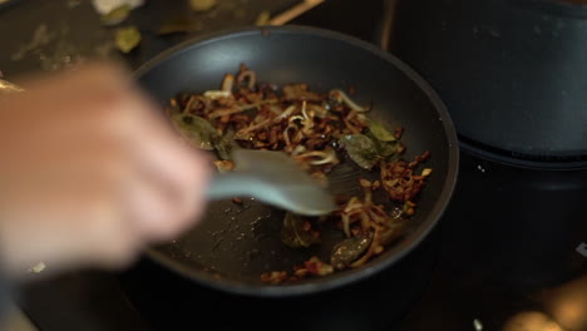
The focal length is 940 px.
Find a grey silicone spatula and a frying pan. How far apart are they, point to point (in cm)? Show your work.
Grey silicone spatula: at (272, 183), depth ≈ 73.5 cm
Frying pan: at (261, 225), depth ≈ 78.3 cm
Gap across the image ≈ 3.7 cm
Depth gap = 78.3 - 73.5 = 4.8 cm
Straight-line distance = √(gap across the image² + depth gap²) = √(3.7² + 4.8²) = 6.1 cm
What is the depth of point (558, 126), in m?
0.808
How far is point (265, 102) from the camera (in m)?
0.878
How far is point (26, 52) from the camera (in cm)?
94.6
